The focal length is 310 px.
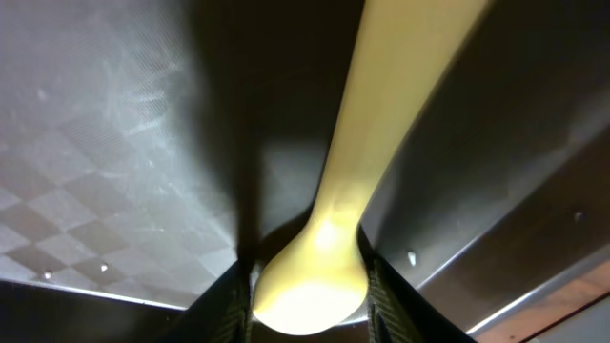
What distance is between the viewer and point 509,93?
61 mm

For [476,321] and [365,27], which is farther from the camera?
[476,321]

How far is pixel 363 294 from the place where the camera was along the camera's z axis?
0.303ft

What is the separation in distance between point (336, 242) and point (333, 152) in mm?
27

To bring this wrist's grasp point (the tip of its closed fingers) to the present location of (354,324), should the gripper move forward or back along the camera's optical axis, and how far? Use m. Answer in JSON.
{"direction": "forward", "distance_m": 0.025}

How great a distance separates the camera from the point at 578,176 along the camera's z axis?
0.234 feet

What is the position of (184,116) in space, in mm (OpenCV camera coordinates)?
(-24, -11, 63)

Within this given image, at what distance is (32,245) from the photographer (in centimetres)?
8.7

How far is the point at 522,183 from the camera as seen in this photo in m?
0.076

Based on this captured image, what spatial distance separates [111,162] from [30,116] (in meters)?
0.017

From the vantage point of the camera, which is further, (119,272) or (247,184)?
(119,272)

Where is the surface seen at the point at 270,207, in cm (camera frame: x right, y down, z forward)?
(-0.8, 1.0, 8.0)

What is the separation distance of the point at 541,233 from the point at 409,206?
3.4 centimetres

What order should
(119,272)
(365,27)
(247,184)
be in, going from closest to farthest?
(365,27), (247,184), (119,272)

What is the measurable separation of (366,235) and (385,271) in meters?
0.012

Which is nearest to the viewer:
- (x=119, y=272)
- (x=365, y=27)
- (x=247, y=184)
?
(x=365, y=27)

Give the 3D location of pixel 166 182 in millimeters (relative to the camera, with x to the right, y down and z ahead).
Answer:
(-33, 3, 74)

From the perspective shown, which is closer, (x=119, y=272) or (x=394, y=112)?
(x=394, y=112)

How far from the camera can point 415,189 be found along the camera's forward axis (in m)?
0.077

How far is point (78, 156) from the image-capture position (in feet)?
0.226

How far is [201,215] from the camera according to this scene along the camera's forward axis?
8.1 cm

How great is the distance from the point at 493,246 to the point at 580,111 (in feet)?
0.133

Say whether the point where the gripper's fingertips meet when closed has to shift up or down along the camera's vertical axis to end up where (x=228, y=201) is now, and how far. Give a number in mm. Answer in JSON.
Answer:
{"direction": "up", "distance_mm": 27}

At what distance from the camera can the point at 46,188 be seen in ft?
0.244

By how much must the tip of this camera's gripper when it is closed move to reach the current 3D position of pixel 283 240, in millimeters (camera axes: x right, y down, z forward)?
(-5, -15, -7)

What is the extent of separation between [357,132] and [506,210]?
5.0 centimetres

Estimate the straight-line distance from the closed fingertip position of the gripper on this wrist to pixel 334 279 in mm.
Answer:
12
